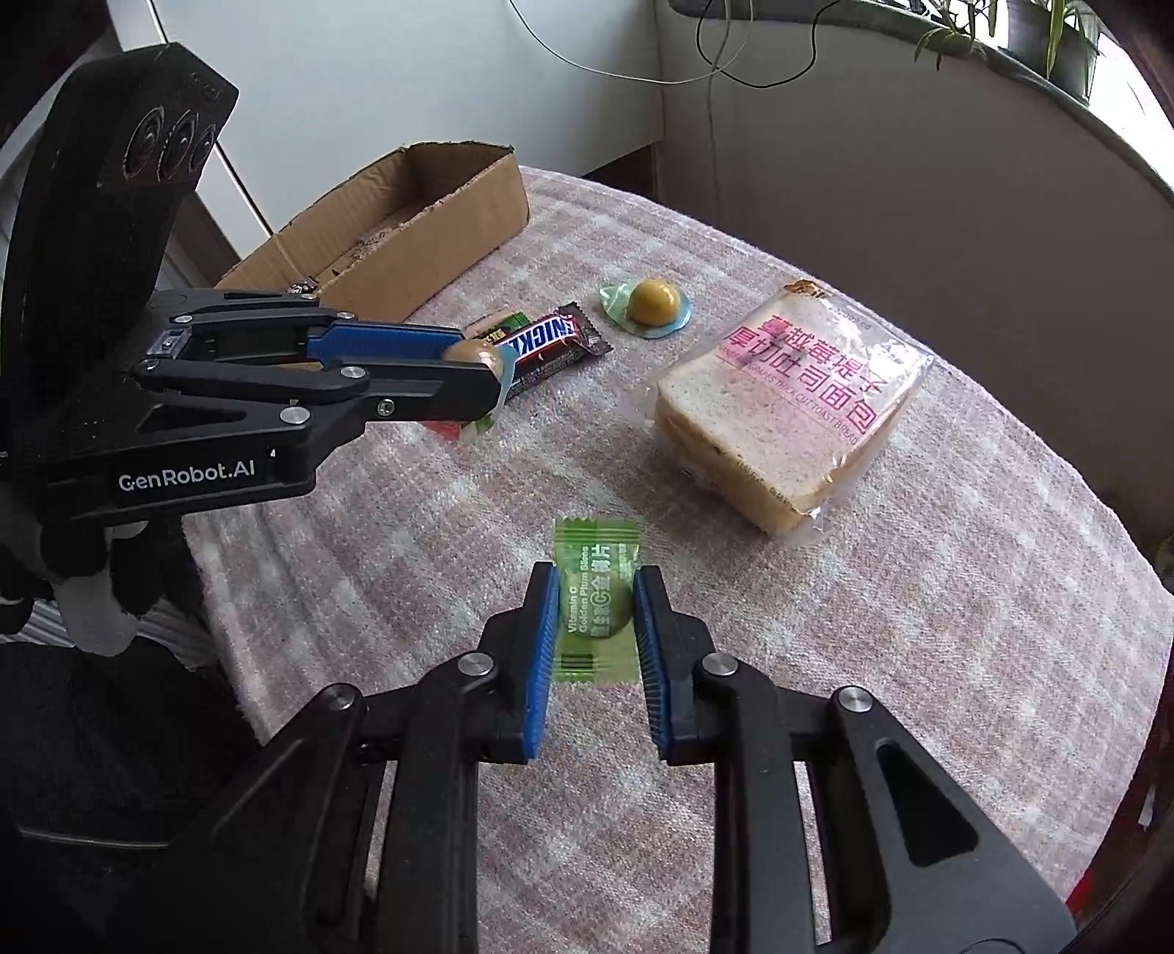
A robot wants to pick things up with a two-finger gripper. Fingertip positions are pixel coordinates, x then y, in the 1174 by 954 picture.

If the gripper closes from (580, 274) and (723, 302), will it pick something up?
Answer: No

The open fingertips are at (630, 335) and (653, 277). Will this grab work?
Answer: Yes

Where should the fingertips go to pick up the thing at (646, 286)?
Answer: [[652, 352], [661, 275]]

